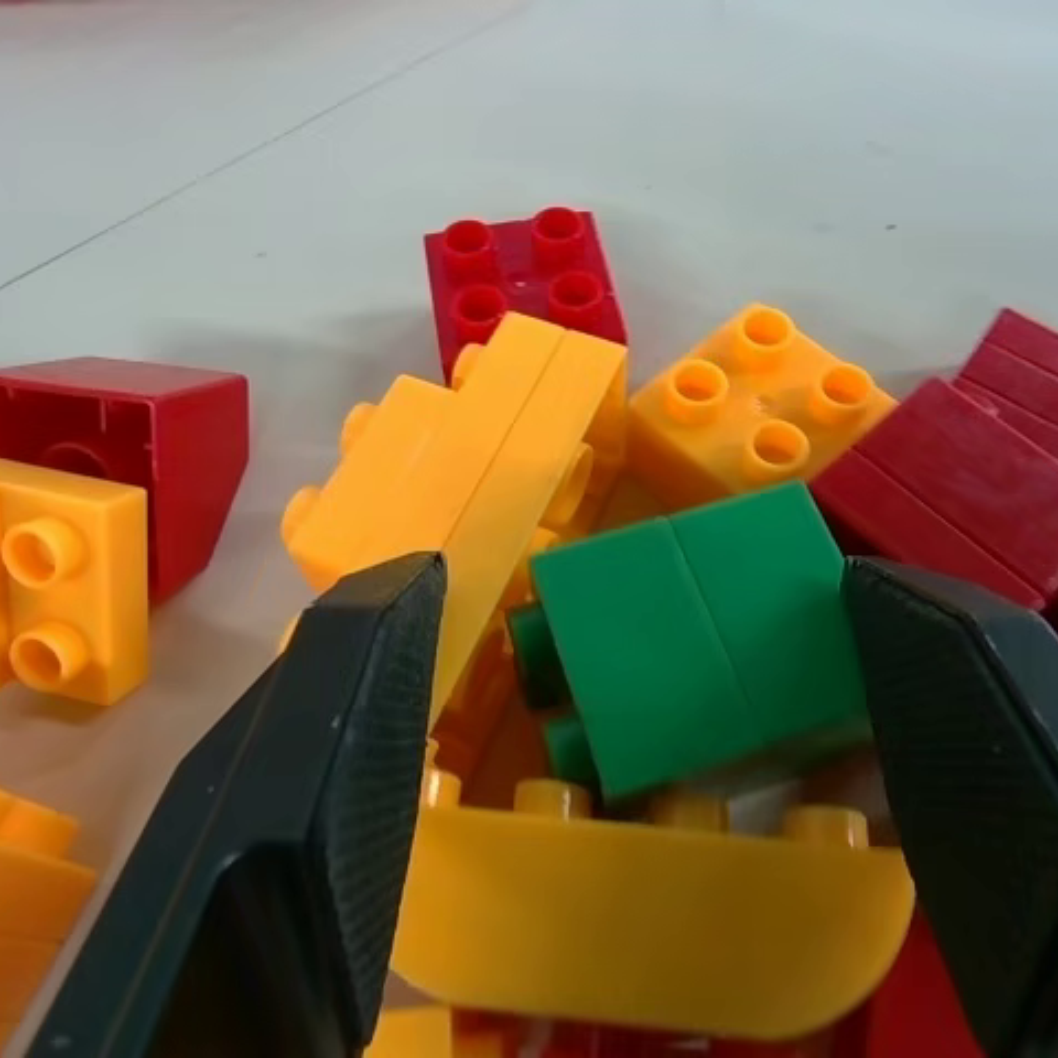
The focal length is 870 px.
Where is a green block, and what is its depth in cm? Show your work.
Location: (763, 552)
Edges: (739, 496), (838, 748)
Apparent size = √((838 − 739)² + (748 − 496)²) = 271 px
Real size ≈ 3.3 cm
Distance from the camera = focal length × real size ÷ apparent size = 870 × 3.3 ÷ 271 = 10.6 cm
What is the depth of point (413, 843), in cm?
8.8
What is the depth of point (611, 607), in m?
0.103
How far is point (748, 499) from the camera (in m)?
0.110
